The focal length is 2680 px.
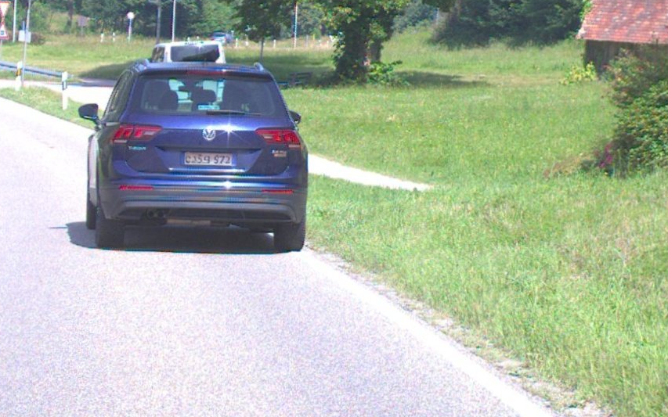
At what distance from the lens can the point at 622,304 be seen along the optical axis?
15533 mm

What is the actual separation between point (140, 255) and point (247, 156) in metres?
1.26

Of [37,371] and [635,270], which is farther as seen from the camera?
[635,270]

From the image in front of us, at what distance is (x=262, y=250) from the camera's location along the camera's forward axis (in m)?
23.5

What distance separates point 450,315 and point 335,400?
5.01m

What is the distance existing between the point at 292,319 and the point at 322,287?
2.43 metres

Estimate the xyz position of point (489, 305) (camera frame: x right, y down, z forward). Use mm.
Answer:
(995, 615, 17191)

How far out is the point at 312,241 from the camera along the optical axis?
22.4 metres

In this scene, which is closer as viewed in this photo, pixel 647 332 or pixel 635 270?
pixel 647 332

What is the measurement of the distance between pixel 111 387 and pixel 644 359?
8.62 feet

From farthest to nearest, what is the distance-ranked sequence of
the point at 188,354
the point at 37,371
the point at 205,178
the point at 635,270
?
the point at 205,178 > the point at 635,270 > the point at 188,354 > the point at 37,371

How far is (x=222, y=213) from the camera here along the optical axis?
21961mm

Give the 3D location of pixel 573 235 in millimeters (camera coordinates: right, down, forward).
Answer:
(1753, 192, 19643)

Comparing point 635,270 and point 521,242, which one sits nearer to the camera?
point 635,270

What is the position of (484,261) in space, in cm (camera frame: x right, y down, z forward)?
(108, 38, 1942)

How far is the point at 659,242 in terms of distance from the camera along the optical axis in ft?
59.3

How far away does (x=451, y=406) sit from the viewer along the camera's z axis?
12.6 metres

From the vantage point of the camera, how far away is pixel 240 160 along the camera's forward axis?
22.1 m

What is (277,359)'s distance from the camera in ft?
47.5

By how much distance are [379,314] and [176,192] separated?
4.78 m

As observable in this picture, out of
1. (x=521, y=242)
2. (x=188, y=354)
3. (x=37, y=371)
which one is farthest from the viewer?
(x=521, y=242)

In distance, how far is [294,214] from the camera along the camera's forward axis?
866 inches

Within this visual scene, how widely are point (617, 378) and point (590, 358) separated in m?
0.82
